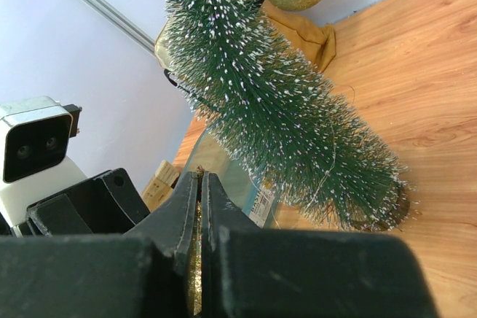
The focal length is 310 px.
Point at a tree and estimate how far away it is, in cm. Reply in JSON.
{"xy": [288, 128], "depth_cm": 22.2}
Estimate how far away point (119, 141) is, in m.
0.949
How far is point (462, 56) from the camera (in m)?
0.419
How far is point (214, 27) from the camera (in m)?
0.186
